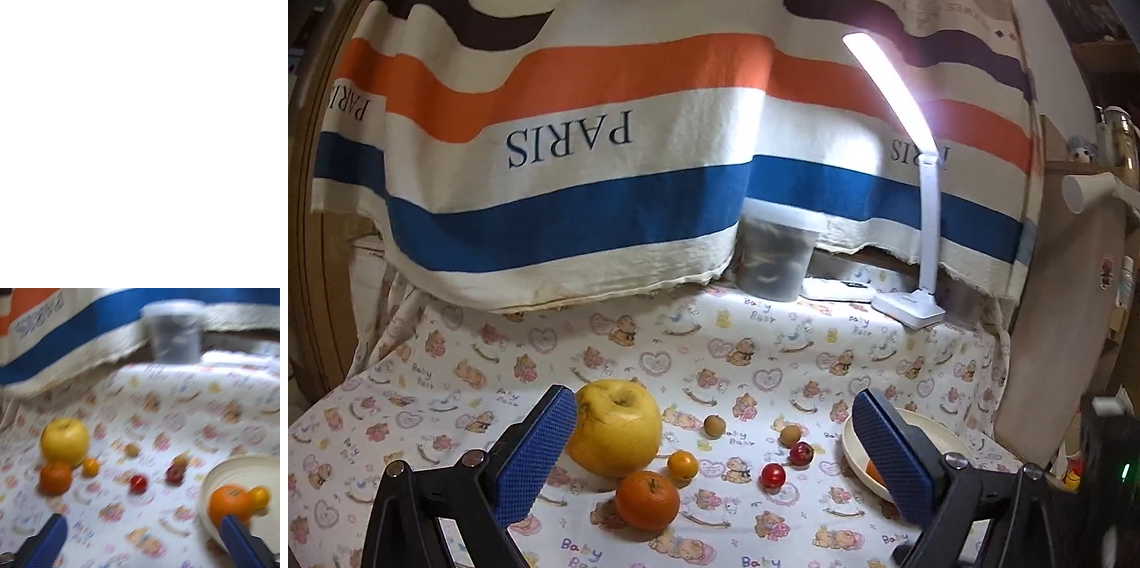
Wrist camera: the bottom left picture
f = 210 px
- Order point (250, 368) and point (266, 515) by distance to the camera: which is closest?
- Point (266, 515).
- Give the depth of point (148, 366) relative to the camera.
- Approx. 34.1 centimetres.
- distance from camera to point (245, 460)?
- Approx. 27.5 centimetres.
